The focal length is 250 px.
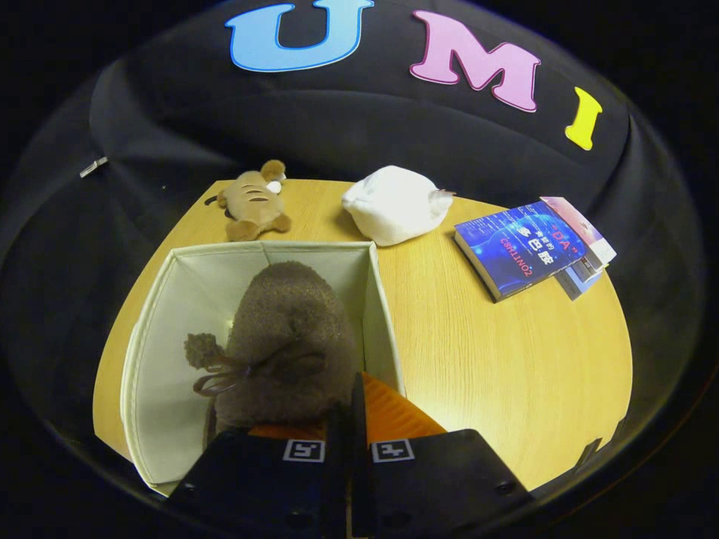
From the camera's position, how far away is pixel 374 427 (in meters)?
0.082

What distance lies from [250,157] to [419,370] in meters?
0.684

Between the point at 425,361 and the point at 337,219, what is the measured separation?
1.089ft

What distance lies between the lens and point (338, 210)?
489 mm

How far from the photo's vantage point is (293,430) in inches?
3.12

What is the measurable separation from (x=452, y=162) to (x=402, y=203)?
0.329 m

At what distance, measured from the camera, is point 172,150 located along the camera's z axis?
1.579 feet

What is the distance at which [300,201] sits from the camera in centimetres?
51.0

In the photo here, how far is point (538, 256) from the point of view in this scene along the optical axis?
36.2cm

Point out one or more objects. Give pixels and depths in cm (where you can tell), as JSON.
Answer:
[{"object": "brown fuzzy shoe", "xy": [287, 337]}, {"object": "open white box", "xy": [153, 329], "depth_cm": 14.6}]

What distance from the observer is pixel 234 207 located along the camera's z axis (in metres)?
0.414

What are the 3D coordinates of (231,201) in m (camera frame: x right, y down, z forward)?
(-0.251, -0.159, 0.424)

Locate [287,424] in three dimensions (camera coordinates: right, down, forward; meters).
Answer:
(-0.031, 0.078, 0.084)

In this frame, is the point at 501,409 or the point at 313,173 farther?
the point at 313,173

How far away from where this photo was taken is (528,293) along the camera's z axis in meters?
0.380

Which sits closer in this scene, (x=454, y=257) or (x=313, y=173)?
(x=454, y=257)

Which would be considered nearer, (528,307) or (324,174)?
(528,307)

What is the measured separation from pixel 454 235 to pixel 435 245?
5.8 cm
